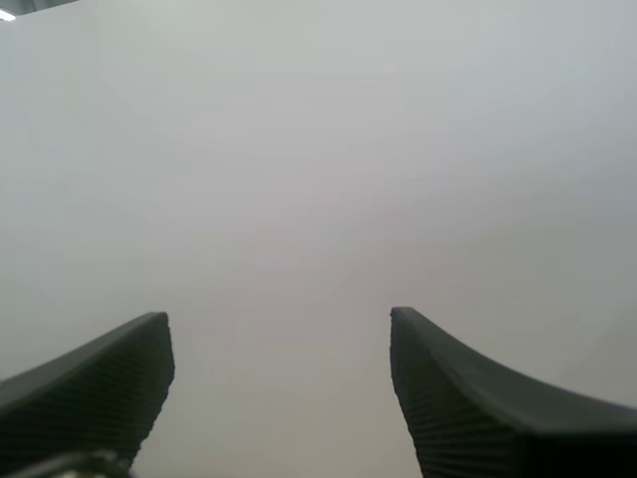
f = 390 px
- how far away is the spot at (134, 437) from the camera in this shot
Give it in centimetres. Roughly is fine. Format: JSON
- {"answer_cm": 10}
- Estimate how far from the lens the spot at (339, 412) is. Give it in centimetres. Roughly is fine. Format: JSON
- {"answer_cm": 50}
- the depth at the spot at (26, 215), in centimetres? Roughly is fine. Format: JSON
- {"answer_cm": 47}
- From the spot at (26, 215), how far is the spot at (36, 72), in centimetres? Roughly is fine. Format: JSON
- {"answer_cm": 17}
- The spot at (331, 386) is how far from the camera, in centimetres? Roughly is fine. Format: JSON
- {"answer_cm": 49}
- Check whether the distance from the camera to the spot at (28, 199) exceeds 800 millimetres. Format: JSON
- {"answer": false}
